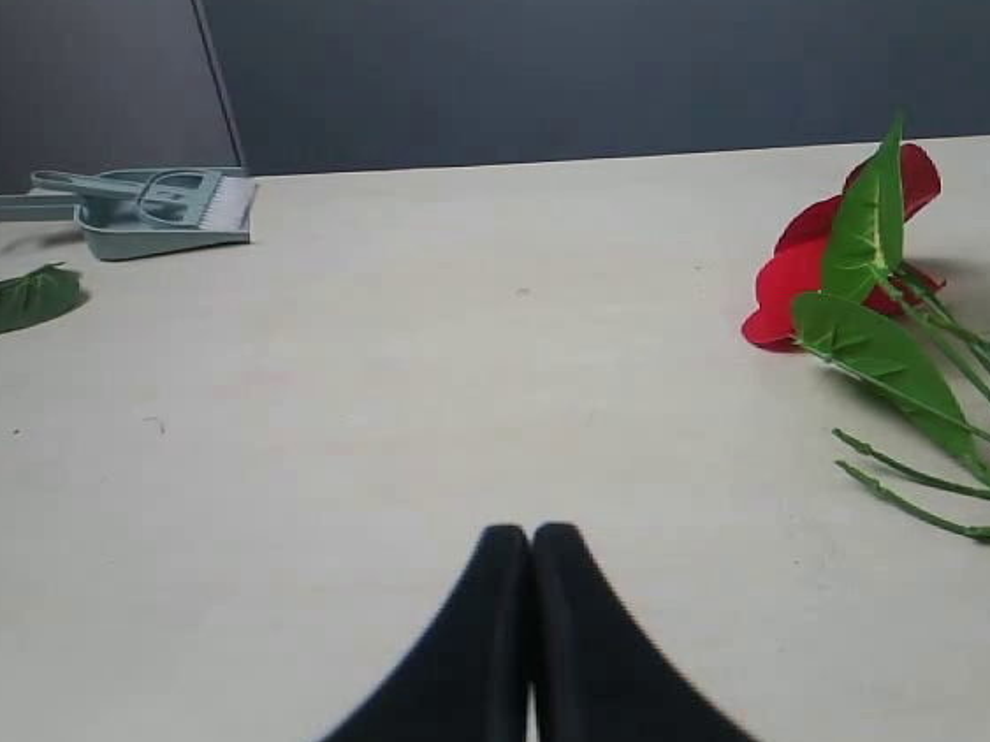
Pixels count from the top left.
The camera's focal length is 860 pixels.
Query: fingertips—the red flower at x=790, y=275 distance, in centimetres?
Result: 35.6 centimetres
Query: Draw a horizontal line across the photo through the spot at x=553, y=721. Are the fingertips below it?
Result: no
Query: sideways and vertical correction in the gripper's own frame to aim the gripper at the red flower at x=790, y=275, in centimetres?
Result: right 13.6 centimetres, then down 4.2 centimetres
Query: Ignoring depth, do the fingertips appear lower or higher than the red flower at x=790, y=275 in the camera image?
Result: lower
